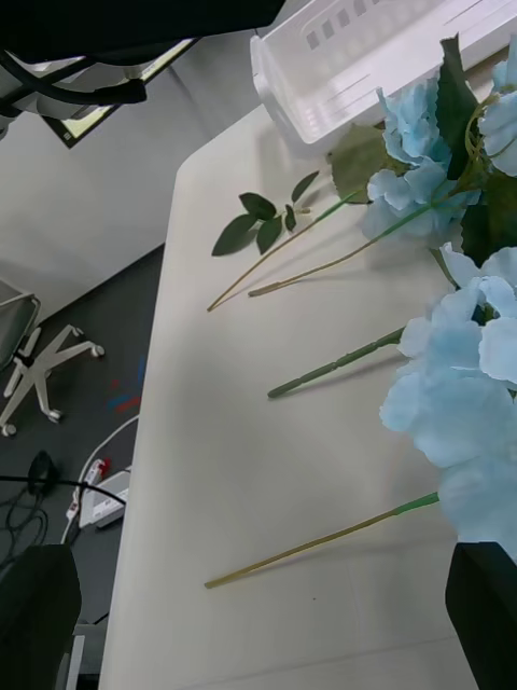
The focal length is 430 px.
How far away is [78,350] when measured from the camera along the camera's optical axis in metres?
2.240

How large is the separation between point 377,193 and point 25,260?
111.79 inches

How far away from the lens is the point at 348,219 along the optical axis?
0.435m

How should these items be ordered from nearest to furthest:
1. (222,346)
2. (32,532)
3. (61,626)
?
(61,626) < (222,346) < (32,532)

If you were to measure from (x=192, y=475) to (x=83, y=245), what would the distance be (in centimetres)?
260.6

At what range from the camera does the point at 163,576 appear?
0.298 metres

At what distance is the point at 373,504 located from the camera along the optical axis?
9.77 inches

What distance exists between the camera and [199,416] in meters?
0.379

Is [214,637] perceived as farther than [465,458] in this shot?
Yes

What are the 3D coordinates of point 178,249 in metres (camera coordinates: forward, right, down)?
(0.630, -0.111, -0.144)

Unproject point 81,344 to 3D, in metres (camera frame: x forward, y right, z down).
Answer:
(2.254, -0.916, -0.011)

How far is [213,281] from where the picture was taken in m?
0.513

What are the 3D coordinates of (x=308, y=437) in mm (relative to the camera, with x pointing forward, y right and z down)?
(302, 40, 65)

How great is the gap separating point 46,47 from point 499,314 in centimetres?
18.5

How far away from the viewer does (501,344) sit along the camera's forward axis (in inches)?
5.07

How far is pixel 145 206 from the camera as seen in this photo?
8.110ft

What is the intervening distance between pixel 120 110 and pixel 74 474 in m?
1.722

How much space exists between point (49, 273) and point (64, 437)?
4.270 feet

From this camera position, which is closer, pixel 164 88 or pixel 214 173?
pixel 214 173

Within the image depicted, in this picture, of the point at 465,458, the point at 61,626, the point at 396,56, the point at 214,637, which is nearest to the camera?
the point at 61,626

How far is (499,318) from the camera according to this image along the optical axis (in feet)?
0.448

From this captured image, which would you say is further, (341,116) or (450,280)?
(341,116)

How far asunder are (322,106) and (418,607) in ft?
2.114
